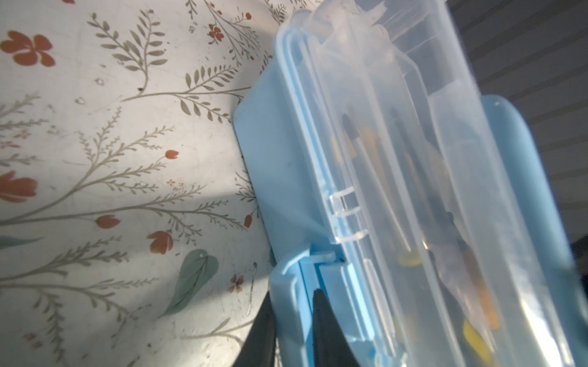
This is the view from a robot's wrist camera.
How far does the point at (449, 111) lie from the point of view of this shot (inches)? 2.9
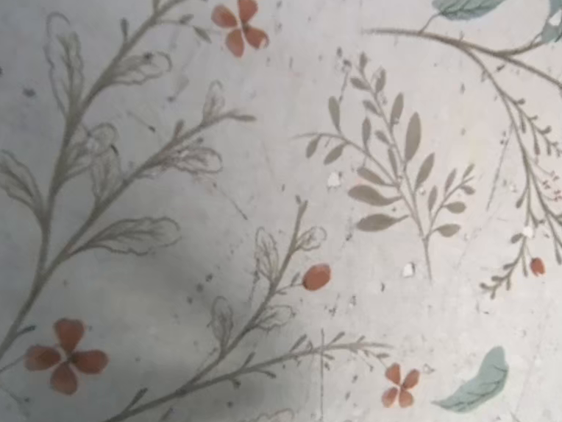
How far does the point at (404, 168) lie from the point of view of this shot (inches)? 5.2
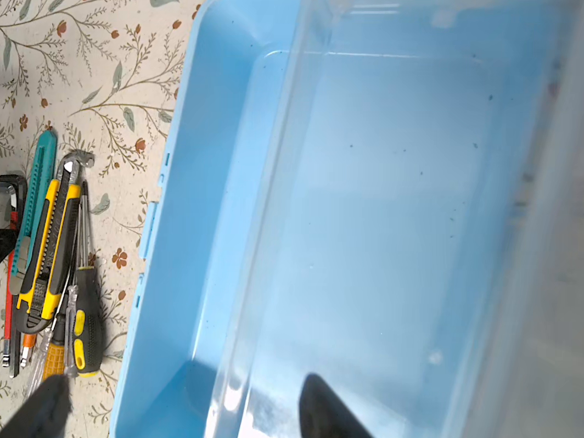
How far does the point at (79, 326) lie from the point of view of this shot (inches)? 11.1
